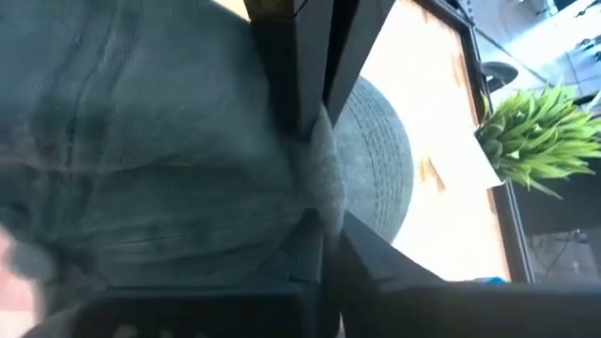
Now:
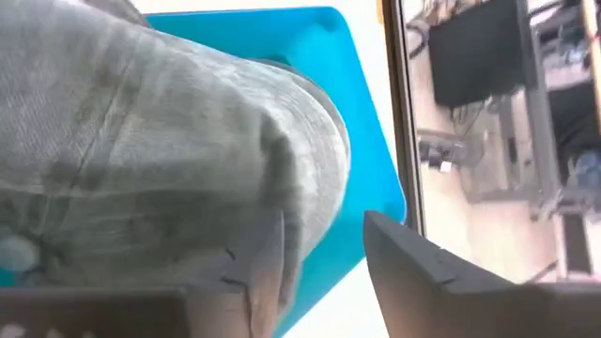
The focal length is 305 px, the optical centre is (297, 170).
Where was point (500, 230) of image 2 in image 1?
out of view
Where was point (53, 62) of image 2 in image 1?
out of view
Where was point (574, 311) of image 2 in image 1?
on the gripper
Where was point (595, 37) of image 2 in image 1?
out of view
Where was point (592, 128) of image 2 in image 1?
out of view
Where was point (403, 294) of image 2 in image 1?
on the gripper
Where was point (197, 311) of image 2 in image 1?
on the gripper
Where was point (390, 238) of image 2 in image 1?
on the gripper
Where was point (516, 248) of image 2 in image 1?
out of view
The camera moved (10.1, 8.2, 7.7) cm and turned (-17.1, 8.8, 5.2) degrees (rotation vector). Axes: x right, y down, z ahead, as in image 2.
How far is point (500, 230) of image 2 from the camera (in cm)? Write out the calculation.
Match in image 1: out of view, so can't triangulate
Depth ≈ 275.5 cm
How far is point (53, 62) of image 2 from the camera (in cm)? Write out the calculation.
Match in image 1: out of view, so can't triangulate
Depth ≈ 8.3 cm
